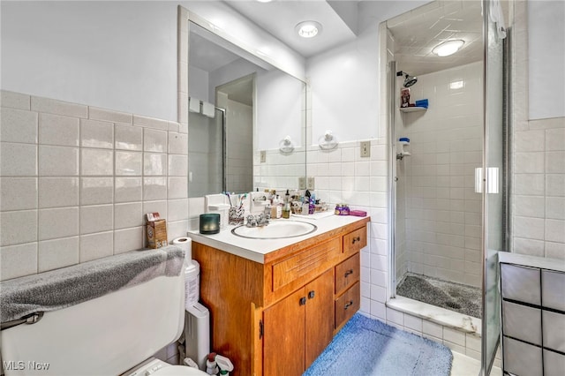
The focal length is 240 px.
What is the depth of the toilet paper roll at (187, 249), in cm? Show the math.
Edges: (174, 239), (191, 261)
Real size ≈ 13.7 cm
Size in pixels = sqrt((191 - 174)^2 + (261 - 239)^2) = 28 px
Depth = focal length * real size / size in pixels = 240 * 13.7 / 28 = 117.4 cm
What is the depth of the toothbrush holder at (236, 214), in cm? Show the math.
Edges: (236, 206), (236, 224)
Real size ≈ 11.2 cm
Size in pixels = 224 - 206 = 18 px
Depth = focal length * real size / size in pixels = 240 * 11.2 / 18 = 149.3 cm
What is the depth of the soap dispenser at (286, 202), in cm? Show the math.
Edges: (288, 189), (285, 218)
Real size ≈ 21.0 cm
Size in pixels = sqrt((288 - 285)^2 + (218 - 189)^2) = 29 px
Depth = focal length * real size / size in pixels = 240 * 21.0 / 29 = 173.8 cm
